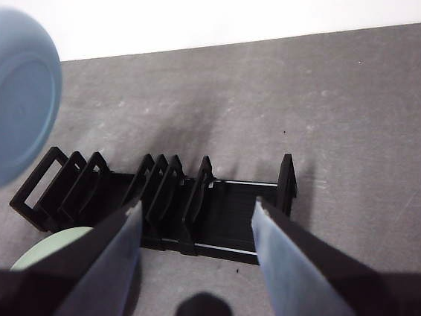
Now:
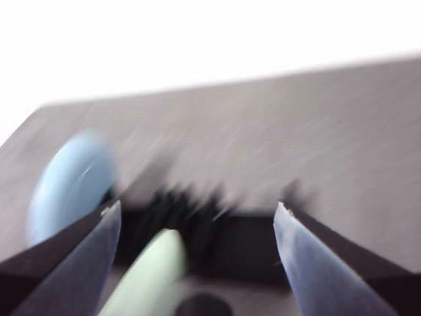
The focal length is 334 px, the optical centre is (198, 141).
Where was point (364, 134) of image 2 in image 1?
[373, 103]
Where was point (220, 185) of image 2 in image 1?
[213, 156]
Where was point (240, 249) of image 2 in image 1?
[230, 224]
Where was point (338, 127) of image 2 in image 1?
[344, 94]
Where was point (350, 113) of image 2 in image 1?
[359, 80]
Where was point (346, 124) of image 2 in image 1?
[353, 92]
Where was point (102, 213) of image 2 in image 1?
on the gripper
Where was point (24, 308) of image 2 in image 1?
on the gripper
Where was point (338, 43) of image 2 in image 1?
[350, 2]
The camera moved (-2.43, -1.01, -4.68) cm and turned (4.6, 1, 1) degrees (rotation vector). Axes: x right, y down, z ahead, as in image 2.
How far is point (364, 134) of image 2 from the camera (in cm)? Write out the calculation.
Same point in image 1: (373, 103)
Lens distortion: small
With the camera's turn undone = (373, 103) rotated by (-4.6, -1, -1) degrees = (364, 127)
Disparity in y = 127 − 134 = -7 px, too small to triangulate
Depth ≈ 58.6 cm
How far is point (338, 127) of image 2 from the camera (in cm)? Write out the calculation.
Same point in image 1: (344, 94)
Lens distortion: small
With the camera's turn undone = (344, 94) rotated by (-4.6, -1, -1) degrees = (335, 119)
Disparity in y = 119 − 127 = -8 px, too small to triangulate
Depth ≈ 61.9 cm
